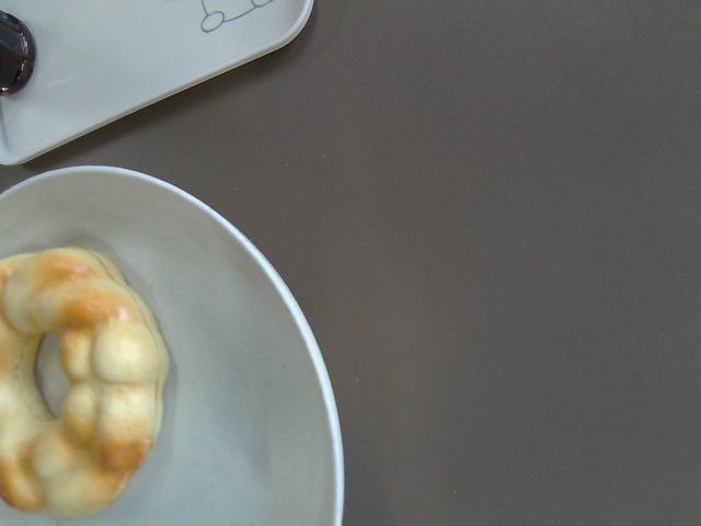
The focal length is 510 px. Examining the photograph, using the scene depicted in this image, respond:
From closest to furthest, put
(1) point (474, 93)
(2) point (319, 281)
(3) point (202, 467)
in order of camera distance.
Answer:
(3) point (202, 467), (1) point (474, 93), (2) point (319, 281)

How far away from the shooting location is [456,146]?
0.976 ft

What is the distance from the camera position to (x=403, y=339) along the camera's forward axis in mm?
309

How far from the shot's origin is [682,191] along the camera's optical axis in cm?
25.9

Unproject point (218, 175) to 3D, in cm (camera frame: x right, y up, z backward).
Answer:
(-9.2, 5.9, -35.1)

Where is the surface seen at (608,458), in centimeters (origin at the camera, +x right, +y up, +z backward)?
(13.8, -10.6, -27.1)

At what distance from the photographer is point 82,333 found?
191mm

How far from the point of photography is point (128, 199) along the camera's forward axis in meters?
0.190

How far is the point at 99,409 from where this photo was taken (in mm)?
189

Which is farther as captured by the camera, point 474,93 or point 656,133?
point 474,93

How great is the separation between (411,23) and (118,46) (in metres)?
0.223

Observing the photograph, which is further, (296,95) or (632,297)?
(296,95)

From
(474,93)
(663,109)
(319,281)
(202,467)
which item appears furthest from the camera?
(319,281)

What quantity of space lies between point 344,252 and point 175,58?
0.619 ft

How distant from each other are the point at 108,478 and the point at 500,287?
0.700 ft

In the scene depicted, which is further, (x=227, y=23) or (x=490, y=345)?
(x=227, y=23)

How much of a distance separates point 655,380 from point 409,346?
5.18 inches

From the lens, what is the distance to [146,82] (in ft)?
1.213

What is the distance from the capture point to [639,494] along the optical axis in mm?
266

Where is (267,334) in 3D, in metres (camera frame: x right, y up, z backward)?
(-0.030, -0.026, -0.180)

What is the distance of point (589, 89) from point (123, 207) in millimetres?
241

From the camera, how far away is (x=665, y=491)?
0.262 metres

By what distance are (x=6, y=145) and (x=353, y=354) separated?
339 mm
